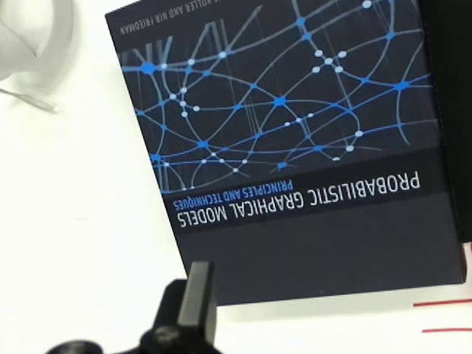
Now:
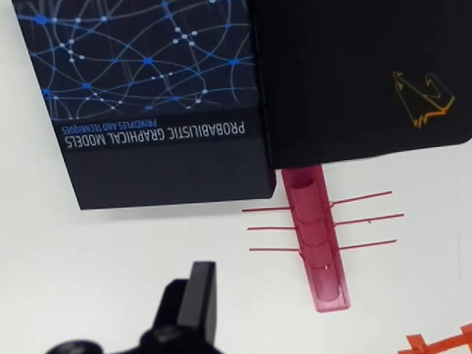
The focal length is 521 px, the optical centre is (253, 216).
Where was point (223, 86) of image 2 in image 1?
[386, 123]
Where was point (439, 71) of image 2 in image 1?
out of view
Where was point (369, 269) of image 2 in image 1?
out of view
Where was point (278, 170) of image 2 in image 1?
[467, 244]
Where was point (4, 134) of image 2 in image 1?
[112, 219]
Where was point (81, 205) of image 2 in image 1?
hidden
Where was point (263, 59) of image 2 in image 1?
[437, 87]
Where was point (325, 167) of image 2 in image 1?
out of view
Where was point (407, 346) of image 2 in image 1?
out of view
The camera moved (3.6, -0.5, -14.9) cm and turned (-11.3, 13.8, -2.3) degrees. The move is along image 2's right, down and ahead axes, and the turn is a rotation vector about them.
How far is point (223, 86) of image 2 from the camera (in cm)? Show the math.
Match in image 1: (386, 123)
Lens distortion: small
With the camera's turn undone = (386, 123) rotated by (11.3, -13.8, 2.3) degrees = (267, 19)
Parallax in y = 19 - 86 = -67 px
Pixels from centre = 19 - 216 = -197 px
Depth = (focal length · move down - pixels from centre · move ahead) / parallax = (521 · (-0.5) - (-197) · (-14.9)) / (-67) = (-260.5 - 2935.3) / (-67) = -3195.8 / (-67) = 47.7 cm
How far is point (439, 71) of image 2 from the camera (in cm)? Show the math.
Match in image 1: out of view, so can't triangulate
Depth ≈ 50.0 cm
